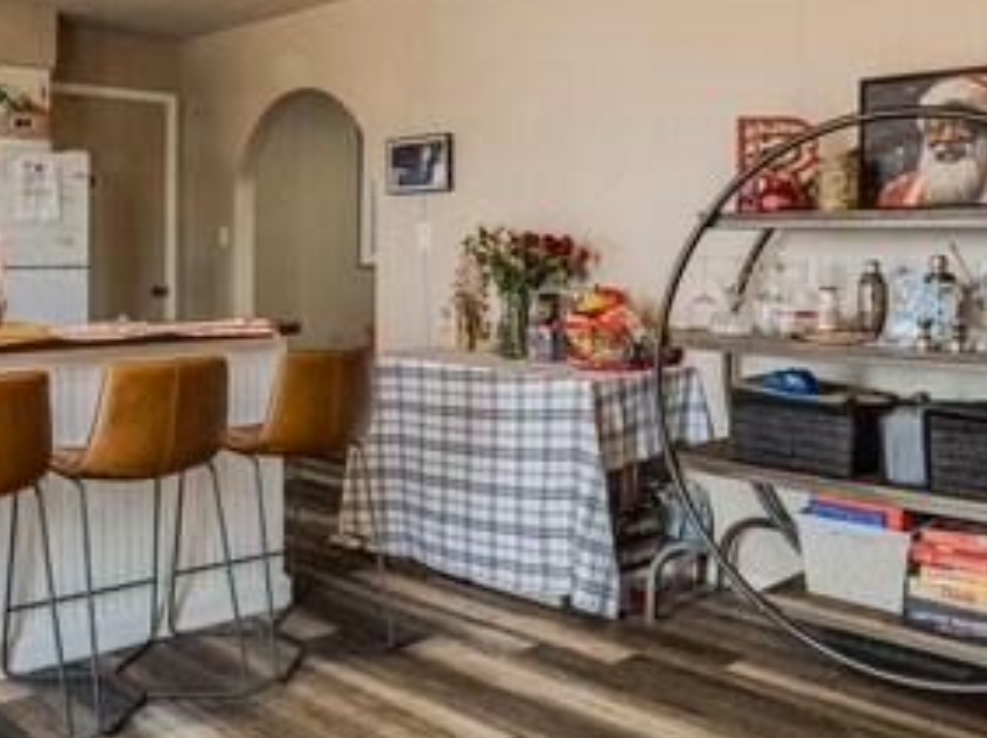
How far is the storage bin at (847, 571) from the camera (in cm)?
332.6
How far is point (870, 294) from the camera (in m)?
3.37
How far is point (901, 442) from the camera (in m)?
3.18
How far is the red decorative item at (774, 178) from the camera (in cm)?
359.4
